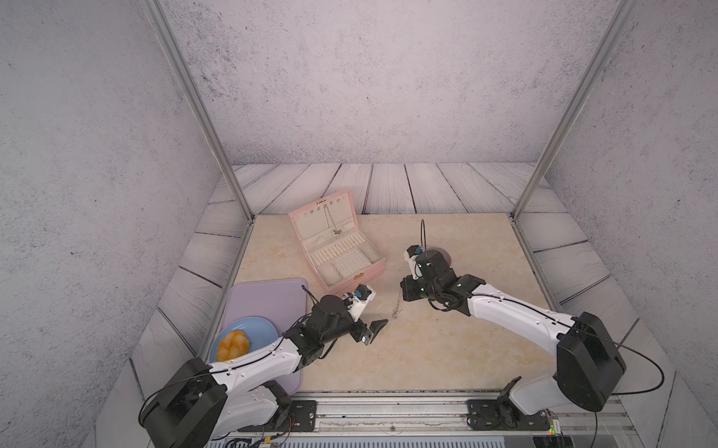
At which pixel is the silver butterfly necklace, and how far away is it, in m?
(325, 207), 0.978 m
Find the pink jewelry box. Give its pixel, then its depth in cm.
(338, 254), 101.8 cm
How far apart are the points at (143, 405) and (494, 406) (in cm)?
77.8
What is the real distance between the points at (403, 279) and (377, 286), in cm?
25.9
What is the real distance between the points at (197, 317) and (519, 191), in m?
1.290
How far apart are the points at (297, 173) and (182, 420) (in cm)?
87.5
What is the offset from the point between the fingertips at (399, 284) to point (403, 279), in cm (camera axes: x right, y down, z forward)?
-0.2, -3.1, -10.3
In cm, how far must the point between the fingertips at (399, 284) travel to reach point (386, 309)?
13.8
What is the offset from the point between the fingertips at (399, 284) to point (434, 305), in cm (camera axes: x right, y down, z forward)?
7.7, 3.6, -12.0
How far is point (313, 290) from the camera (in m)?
0.999
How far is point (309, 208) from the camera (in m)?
0.938
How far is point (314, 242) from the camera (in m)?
1.013
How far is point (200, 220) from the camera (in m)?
0.921
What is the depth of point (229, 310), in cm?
94.6
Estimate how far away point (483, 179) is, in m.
1.137
